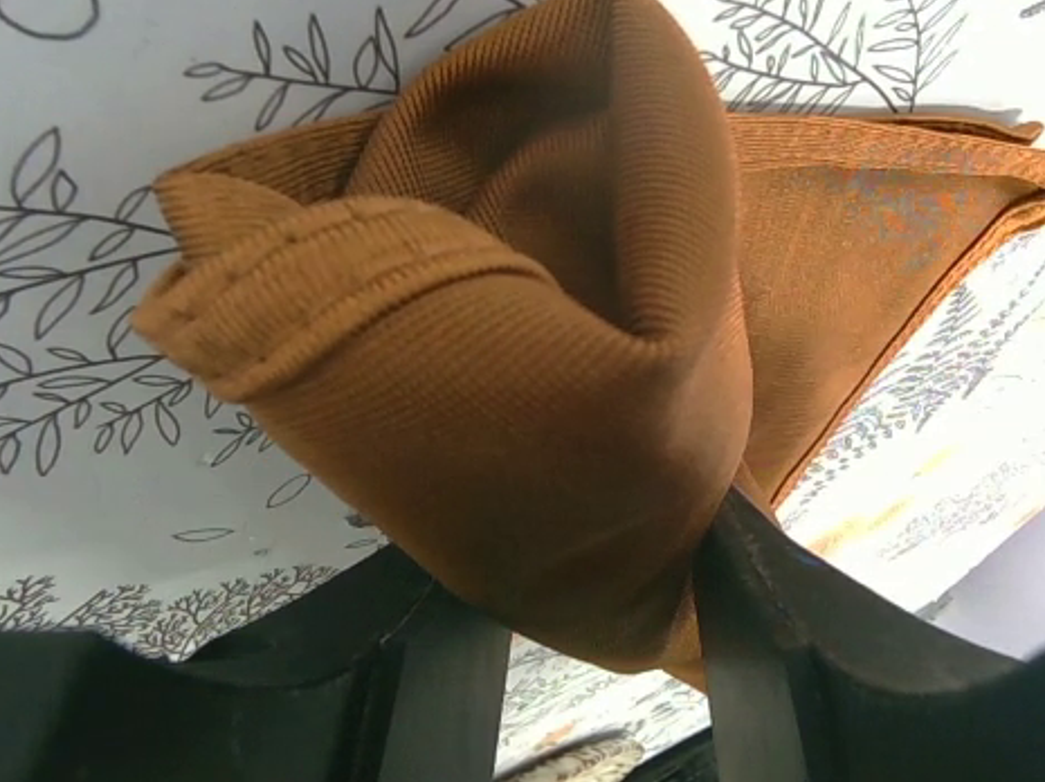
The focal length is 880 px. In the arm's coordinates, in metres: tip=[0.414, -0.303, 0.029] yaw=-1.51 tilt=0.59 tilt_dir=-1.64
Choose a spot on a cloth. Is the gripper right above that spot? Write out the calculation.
Cloth: pixel (544, 302)
Spot straight below the gripper: (570, 441)
Offset right in the image ≈ -0.017 m
Offset up in the image ≈ 0.073 m
Image right, in the arm's axes = (cos(yaw), sin(yaw)) = (cos(-1.51), sin(-1.51)) = (0.061, -0.998)
Image up, in the arm's axes = (-sin(yaw), cos(yaw)) = (0.998, 0.061)
Move = offset right × image right + offset up × image up = -0.017 × (0.061, -0.998) + 0.073 × (0.998, 0.061) = (0.072, 0.021) m
New position = tip + move = (0.414, -0.303) + (0.072, 0.021) = (0.486, -0.282) m
Length of the move = √(0.072² + 0.021²) = 0.075 m
Lined up (within 0.02 m)? 0.075 ≥ 0.02, so no
